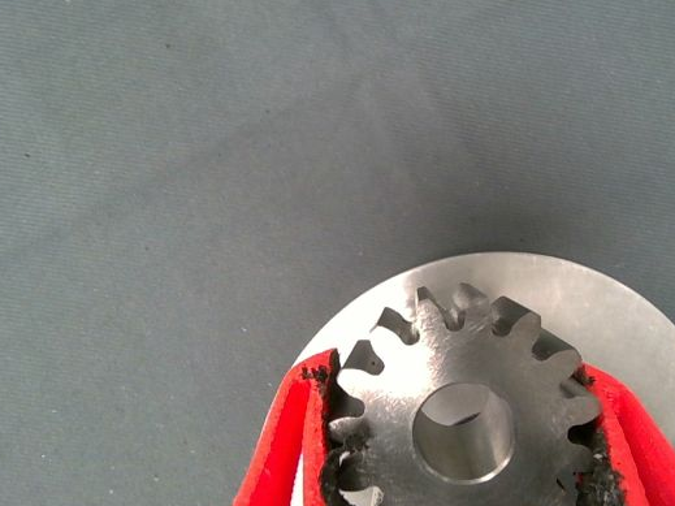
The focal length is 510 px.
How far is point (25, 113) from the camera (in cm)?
14.2
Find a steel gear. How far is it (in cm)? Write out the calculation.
Position in the image: (437, 470)
Opposite edges: (340, 385), (585, 469)
Span in the image = √((585 − 340)² + (469 − 385)²) = 259 px
Actual span ≈ 3.9 cm
Distance = focal length × actual span ÷ span in the image = 510 × 3.9 ÷ 259 = 7.7 cm
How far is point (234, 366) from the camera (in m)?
0.147
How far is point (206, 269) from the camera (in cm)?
14.6
